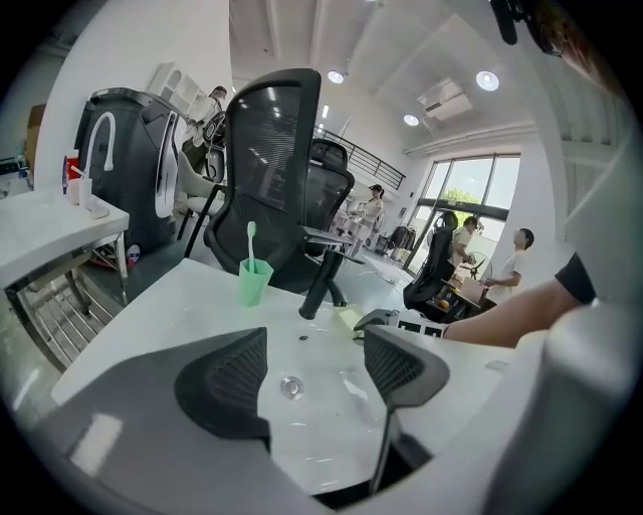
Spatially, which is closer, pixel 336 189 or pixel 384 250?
pixel 336 189

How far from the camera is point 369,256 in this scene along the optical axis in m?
4.144

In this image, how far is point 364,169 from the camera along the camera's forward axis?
18.080 feet

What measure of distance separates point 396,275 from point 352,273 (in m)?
1.894

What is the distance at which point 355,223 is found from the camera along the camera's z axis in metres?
2.527

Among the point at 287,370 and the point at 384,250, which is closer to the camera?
the point at 287,370

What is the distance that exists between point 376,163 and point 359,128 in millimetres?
1577

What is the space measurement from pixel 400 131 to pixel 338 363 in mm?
7638

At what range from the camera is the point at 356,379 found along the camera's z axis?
0.243 m

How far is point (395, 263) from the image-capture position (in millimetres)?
5005

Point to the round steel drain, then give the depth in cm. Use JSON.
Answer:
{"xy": [292, 384], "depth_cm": 19.7}

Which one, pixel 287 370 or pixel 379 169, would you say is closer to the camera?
pixel 287 370

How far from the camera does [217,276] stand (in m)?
0.343

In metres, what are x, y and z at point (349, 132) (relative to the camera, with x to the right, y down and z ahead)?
(1.230, -4.812, 4.957)

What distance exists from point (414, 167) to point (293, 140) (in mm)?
7261

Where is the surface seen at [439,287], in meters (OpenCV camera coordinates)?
(0.925, 0.249, 0.960)

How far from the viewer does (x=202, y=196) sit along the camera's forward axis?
85.0 cm

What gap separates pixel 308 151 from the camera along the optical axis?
275 millimetres
